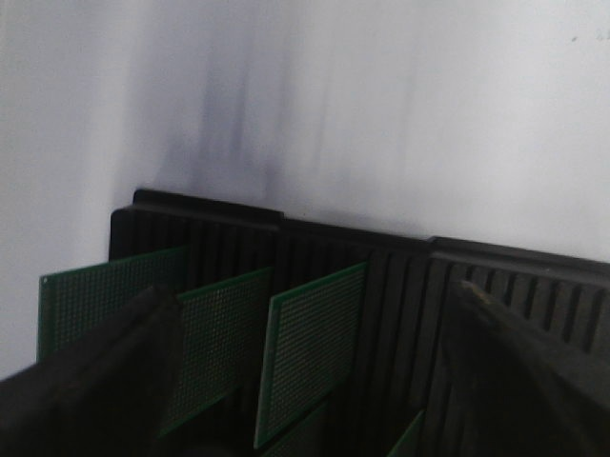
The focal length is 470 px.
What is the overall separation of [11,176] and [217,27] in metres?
0.17

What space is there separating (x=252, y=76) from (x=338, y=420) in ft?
0.64

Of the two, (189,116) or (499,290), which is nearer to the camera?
(499,290)

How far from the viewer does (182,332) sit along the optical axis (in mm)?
108

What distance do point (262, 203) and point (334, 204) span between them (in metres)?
0.04

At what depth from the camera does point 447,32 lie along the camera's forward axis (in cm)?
25.4

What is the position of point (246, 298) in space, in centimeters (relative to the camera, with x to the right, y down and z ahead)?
(-2.9, 4.4, 22.6)

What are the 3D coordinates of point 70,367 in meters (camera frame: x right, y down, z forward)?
(-0.037, 0.025, 0.073)

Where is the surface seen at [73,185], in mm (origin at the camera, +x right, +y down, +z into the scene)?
(-146, -14, 296)

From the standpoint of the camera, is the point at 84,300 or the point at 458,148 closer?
the point at 84,300

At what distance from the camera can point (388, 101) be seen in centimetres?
26.0

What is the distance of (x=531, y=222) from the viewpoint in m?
0.25

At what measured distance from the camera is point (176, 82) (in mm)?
283

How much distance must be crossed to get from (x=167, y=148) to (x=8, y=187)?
112 mm

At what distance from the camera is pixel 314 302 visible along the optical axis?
0.639ft

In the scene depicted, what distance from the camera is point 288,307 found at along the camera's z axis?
17.8cm

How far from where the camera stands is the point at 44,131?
0.30 m

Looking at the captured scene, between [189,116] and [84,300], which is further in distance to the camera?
[189,116]

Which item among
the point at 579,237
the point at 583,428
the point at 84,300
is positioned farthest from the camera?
the point at 579,237

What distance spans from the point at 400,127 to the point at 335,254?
0.08m

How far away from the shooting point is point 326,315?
20.7 cm

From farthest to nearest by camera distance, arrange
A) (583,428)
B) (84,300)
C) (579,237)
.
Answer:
(579,237) → (84,300) → (583,428)

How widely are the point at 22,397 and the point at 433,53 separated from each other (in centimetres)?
24.5
